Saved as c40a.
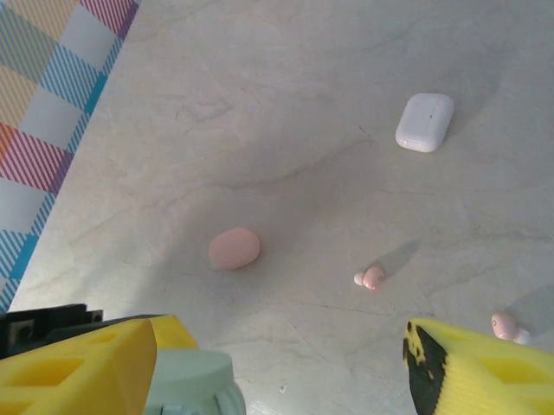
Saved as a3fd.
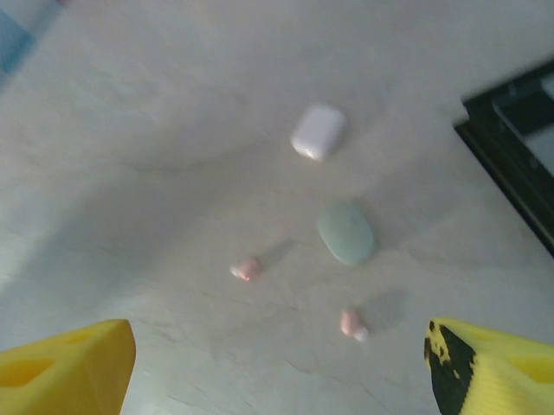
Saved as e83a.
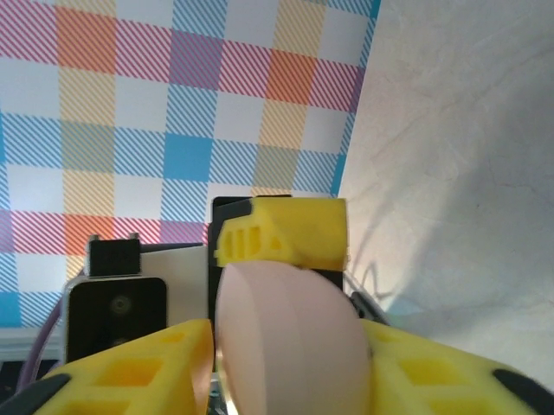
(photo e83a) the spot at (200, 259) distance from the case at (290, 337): 13cm
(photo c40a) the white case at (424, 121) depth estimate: 33cm
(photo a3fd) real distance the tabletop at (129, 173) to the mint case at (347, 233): 29cm
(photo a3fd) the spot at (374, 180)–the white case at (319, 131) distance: 8cm
